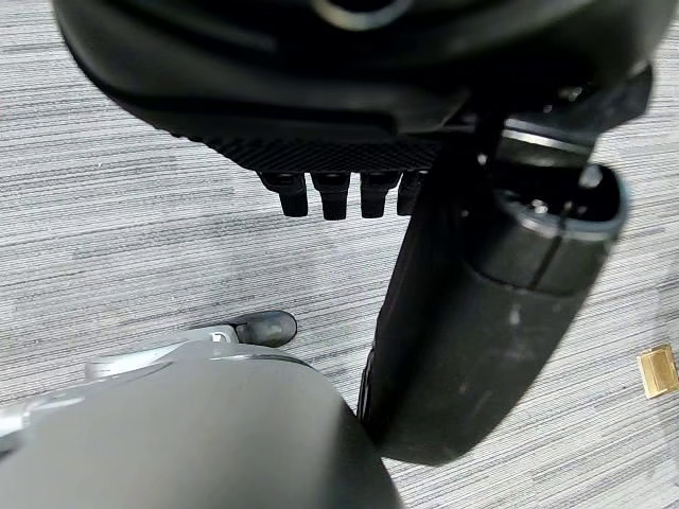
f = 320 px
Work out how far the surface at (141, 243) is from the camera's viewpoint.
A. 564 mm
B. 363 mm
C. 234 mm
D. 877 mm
A

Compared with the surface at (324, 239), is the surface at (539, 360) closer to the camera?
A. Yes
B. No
A

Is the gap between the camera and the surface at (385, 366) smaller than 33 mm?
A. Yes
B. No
B

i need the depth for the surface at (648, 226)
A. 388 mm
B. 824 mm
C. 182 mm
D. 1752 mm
B

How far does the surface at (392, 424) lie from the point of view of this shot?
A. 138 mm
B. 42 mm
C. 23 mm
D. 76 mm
D

